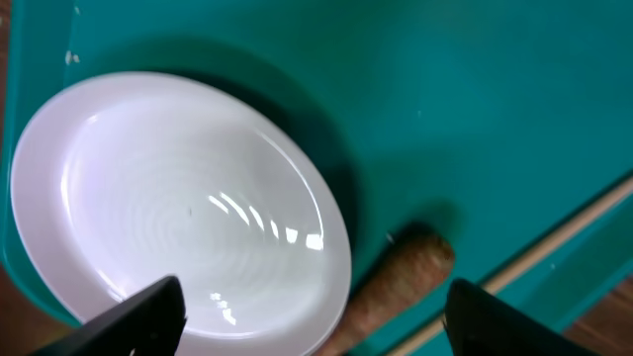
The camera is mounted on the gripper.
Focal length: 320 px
lateral correction for the teal tray at pixel column 449, row 102:
right
the wooden stick at pixel column 564, row 233 L/R of the gripper:
right
the carrot at pixel column 416, row 267 ahead of fingertips along the tool axis (metres):
0.046
the wooden stick at pixel column 564, row 233 depth along approach from the gripper tips (metres):
0.061
